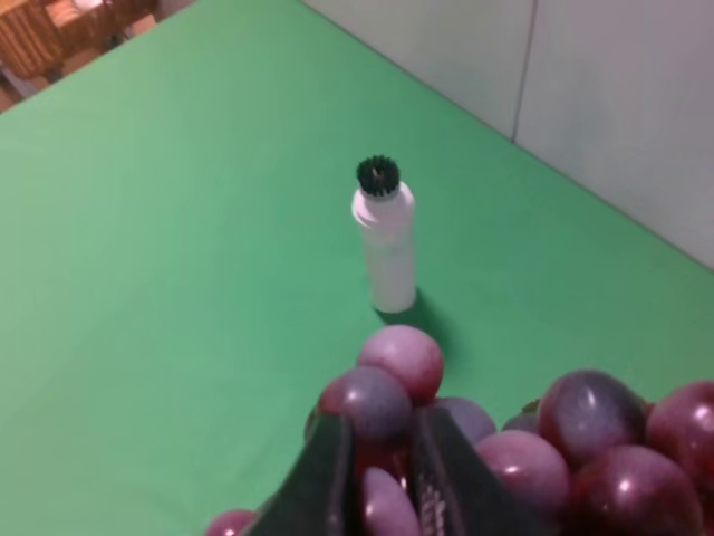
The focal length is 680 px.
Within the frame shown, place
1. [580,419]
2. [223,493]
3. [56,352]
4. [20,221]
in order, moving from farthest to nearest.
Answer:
[20,221], [56,352], [223,493], [580,419]

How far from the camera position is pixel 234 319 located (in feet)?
1.728

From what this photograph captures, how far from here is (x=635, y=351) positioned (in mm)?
495

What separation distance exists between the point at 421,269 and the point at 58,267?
0.974 feet

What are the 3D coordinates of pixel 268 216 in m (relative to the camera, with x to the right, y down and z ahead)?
(-0.078, -0.045, 0.582)

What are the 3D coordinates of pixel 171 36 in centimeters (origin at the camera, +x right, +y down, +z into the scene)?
(-19.8, -24.5, 72.2)

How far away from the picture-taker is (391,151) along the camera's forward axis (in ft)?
2.020

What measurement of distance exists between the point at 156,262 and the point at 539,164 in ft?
1.106

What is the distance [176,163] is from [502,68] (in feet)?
0.978

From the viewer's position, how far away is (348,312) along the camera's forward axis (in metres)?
0.525

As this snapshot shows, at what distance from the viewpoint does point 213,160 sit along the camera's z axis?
0.621 metres

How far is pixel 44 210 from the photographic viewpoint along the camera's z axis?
1.959ft

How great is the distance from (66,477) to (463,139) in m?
0.421

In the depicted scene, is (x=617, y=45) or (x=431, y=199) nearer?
(x=617, y=45)

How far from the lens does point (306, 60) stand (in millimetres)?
690

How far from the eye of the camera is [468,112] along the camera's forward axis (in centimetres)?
63.7

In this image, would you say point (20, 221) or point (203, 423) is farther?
point (20, 221)

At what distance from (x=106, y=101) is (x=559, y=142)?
43.1cm

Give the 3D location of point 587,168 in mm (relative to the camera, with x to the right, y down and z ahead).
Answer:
(188, -83, 564)

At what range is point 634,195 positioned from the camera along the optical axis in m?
0.543

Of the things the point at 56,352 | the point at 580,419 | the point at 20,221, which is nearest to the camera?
the point at 580,419

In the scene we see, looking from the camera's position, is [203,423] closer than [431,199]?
Yes

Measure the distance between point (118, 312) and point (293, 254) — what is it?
0.144 metres
